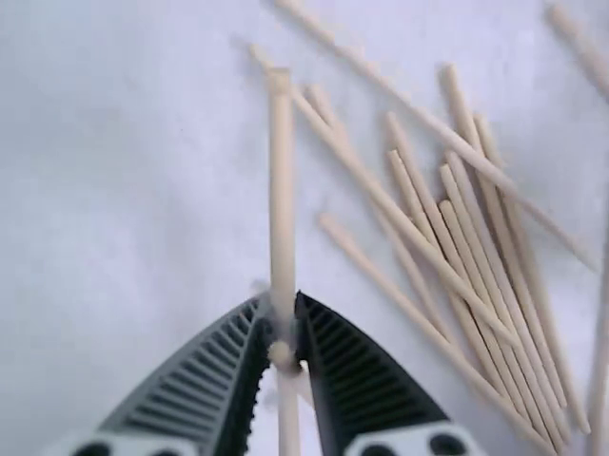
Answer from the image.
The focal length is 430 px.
Q: Please tell me the depth of the spot at (x=520, y=194) as seen from the camera. Reply in plain English.
A: 19.9 cm, roughly.
Q: Roughly how far is the spot at (x=100, y=353) from the spot at (x=202, y=436) in the actual scene? Reply in plain English.
A: Estimated: 18.0 cm.
Q: Checking: how far is the spot at (x=100, y=353) from my camera right now? Reply in plain English.
A: Somewhere near 23.2 cm.
Q: which of the spot at (x=321, y=322) and the spot at (x=327, y=137) does the camera see from farther away
Reply in plain English.
A: Looks like the spot at (x=327, y=137).
Q: Compare the depth of the spot at (x=202, y=436) and the spot at (x=266, y=183). Which is farther? Reply in plain English.
A: The spot at (x=266, y=183), by depth.
